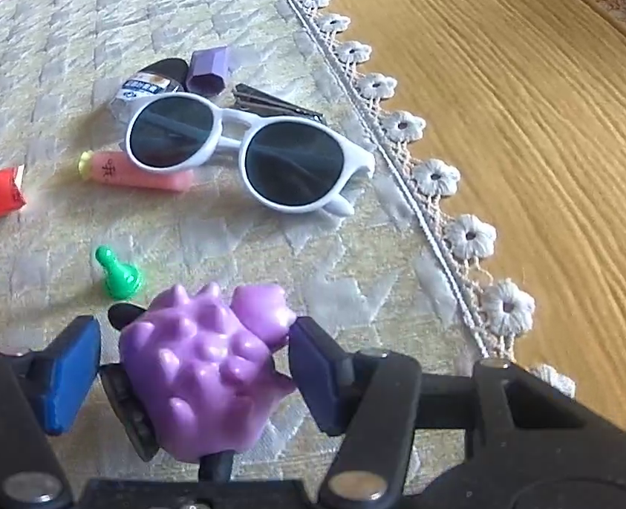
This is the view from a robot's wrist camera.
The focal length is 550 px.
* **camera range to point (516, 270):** 20.5 cm
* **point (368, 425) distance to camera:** 7.6 cm
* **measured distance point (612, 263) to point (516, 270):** 4.2 cm
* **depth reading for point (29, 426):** 6.5 cm
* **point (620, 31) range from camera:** 28.6 cm
